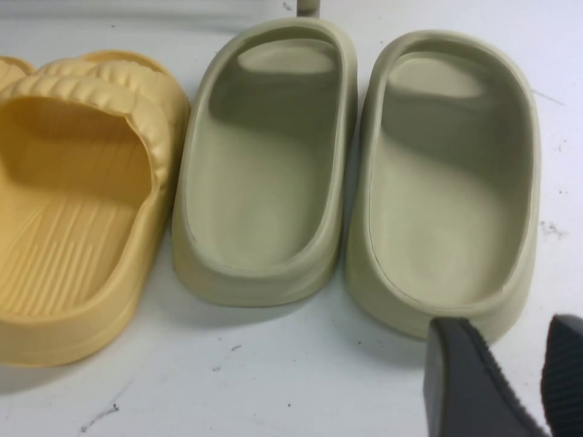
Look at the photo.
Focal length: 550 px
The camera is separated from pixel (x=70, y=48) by 0.536 meters.
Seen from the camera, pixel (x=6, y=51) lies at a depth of 0.539 meters.
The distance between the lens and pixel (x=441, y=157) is 0.373 meters.
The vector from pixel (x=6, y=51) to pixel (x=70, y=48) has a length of 0.063 meters.
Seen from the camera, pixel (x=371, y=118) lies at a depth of 0.360 meters.
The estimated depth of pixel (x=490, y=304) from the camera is 0.291 meters.
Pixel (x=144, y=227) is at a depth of 0.329 meters.
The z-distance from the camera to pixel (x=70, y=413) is 0.292 meters.
